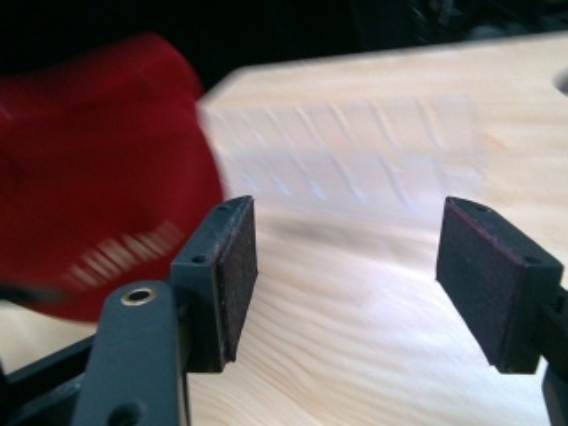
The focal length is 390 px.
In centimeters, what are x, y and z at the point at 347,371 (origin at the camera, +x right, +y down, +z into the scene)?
(3.9, 9.6, 23.1)

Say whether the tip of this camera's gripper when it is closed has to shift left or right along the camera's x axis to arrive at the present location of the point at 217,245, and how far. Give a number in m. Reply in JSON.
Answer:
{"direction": "left", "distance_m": 0.031}

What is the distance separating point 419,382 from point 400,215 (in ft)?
0.389

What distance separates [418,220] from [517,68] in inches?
8.66

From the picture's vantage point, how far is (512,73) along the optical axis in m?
0.361

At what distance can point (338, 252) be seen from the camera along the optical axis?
0.302 metres

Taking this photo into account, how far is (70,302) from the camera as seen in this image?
0.193 meters

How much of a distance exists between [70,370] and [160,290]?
21mm

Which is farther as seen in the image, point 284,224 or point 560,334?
point 284,224

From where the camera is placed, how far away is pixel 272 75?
2.065ft

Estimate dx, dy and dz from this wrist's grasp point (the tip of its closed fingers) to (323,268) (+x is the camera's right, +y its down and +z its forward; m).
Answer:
(0.013, 0.037, 0.186)

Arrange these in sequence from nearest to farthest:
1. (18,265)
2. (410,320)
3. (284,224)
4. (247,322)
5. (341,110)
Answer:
(18,265)
(410,320)
(247,322)
(341,110)
(284,224)

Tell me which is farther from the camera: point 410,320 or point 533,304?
point 410,320

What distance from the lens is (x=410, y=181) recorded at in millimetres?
244

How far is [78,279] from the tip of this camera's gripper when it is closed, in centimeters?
13.8

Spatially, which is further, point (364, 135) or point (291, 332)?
point (364, 135)

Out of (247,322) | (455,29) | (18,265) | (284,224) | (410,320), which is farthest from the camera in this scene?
(455,29)

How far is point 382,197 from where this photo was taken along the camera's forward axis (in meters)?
0.275

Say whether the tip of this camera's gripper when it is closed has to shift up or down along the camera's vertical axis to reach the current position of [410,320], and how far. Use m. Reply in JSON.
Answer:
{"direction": "down", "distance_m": 0.061}

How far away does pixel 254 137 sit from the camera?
40.2cm

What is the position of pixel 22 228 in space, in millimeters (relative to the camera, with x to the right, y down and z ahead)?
(-106, 6, 165)

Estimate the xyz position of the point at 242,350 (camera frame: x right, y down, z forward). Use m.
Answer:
(-0.029, 0.099, 0.281)

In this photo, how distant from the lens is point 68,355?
0.069m

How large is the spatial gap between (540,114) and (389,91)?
0.557 ft

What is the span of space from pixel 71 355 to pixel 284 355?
0.208 metres

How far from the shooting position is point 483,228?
79 millimetres

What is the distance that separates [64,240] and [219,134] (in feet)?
0.906
